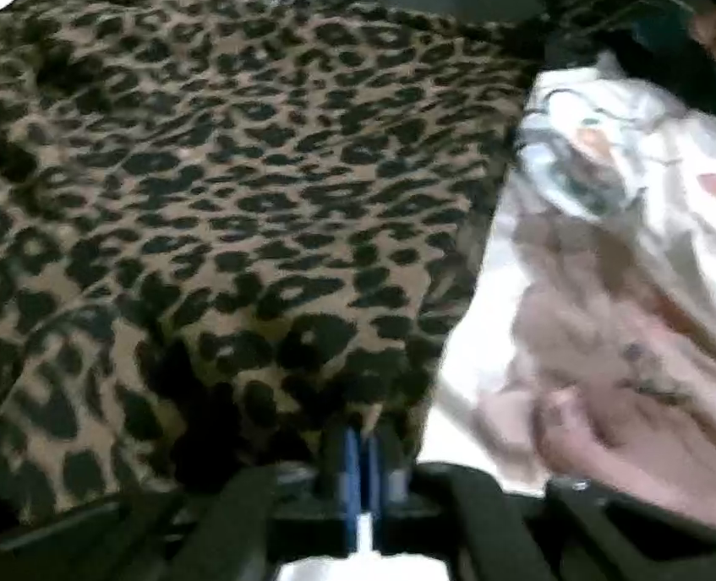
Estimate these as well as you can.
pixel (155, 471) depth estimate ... 8.8 in
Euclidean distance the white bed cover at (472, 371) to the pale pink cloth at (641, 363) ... 4.1 in
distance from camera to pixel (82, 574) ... 2.6 in
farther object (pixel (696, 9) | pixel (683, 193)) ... pixel (683, 193)
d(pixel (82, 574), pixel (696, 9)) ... 14.5 in
